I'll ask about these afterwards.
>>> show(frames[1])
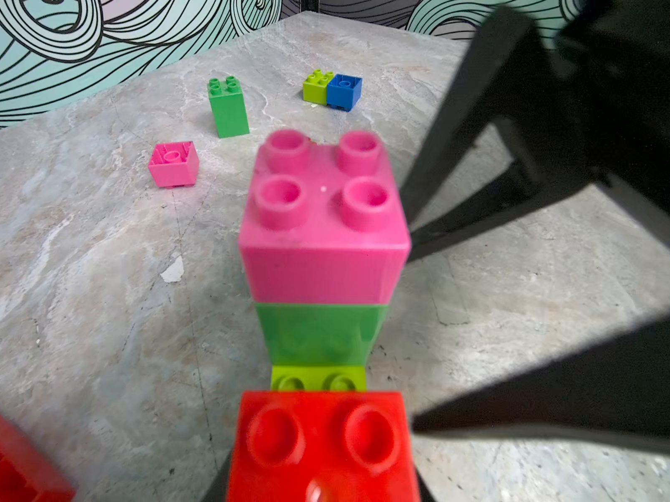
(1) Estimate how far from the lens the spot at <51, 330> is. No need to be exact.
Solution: It's about 15 cm away.
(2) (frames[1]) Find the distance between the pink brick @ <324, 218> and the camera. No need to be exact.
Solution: Close to 5 cm.
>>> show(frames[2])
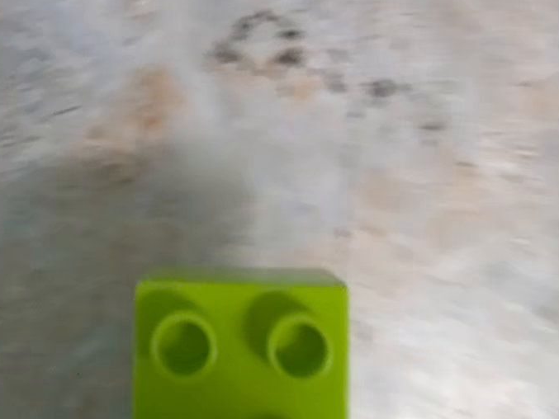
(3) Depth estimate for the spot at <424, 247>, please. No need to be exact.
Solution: Approximately 13 cm.
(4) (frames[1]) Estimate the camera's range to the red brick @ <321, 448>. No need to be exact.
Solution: 5 cm or so.
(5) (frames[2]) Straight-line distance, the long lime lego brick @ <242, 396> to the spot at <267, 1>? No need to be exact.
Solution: Looks like 8 cm.
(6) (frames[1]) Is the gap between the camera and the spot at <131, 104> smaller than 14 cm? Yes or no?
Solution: No
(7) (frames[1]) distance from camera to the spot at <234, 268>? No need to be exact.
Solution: It's roughly 19 cm from the lens.
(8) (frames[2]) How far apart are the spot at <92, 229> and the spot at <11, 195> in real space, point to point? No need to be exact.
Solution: Looks like 2 cm.
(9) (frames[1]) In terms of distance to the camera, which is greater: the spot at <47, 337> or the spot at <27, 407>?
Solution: The more distant is the spot at <47, 337>.
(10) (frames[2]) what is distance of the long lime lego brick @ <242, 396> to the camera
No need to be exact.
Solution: About 8 cm.
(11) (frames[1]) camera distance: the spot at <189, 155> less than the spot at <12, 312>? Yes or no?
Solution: No
